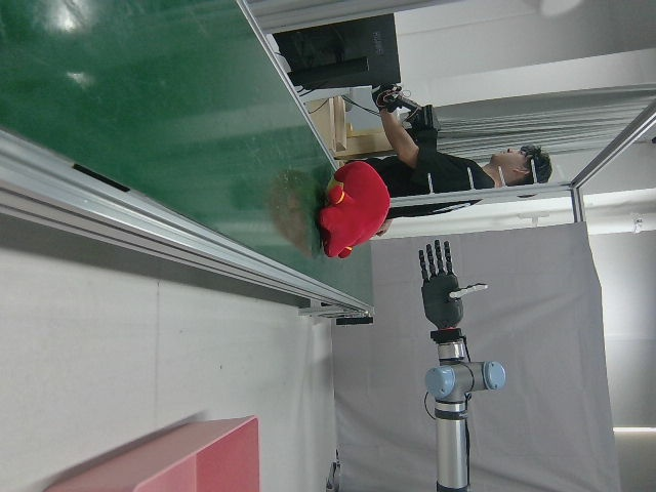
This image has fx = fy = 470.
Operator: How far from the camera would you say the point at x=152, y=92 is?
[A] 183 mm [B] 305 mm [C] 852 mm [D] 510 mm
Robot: B
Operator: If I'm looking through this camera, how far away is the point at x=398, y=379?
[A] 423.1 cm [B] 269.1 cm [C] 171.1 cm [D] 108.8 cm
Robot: C
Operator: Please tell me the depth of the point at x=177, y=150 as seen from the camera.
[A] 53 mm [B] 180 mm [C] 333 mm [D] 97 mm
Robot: C
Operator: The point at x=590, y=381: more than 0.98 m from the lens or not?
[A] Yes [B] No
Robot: A
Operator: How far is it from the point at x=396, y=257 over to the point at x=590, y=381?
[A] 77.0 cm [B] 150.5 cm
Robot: A
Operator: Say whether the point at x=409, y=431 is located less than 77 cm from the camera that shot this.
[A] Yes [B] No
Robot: B
